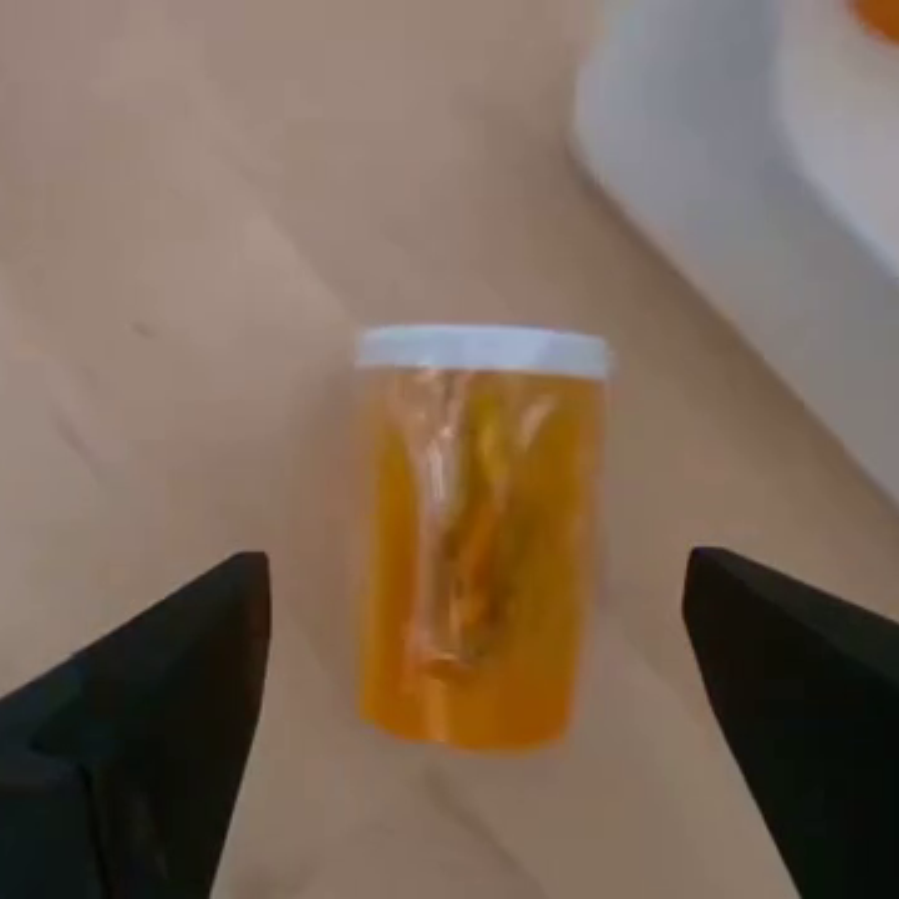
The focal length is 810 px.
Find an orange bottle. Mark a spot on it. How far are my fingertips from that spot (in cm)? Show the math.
Where the fingertips would meet: at (481, 588), depth: about 10.9 cm
Orange bottle: at (478, 540), depth: about 12.7 cm
Ahead = object depth - fingertip depth = 12.7 - 10.9 = 1.8 cm
Right of the fingertips: about 0.1 cm
Down from the fingertips: about -0.4 cm
Total distance = sqrt(ahead^2 + right^2 + down^2) = sqrt(1.8^2 + 0.1^2 + (-0.4)^2) = 1.8 cm
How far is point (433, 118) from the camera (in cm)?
16.8
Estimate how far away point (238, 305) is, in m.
0.161
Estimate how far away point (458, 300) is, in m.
0.167
